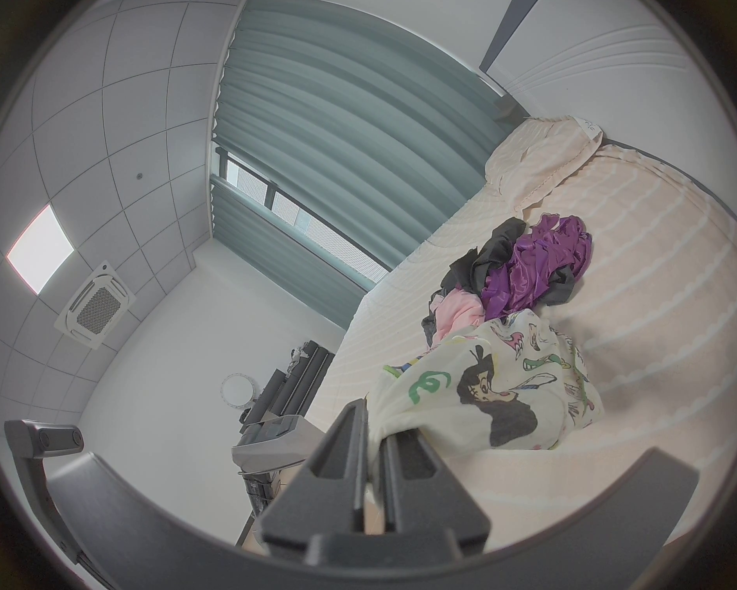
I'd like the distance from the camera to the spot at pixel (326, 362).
About 2985 mm.
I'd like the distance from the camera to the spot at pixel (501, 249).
About 458 mm.
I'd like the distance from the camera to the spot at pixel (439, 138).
About 1149 mm.
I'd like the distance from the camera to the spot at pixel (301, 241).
About 2287 mm.
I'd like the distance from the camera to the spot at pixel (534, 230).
About 433 mm.
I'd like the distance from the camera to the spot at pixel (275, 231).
About 2318 mm.
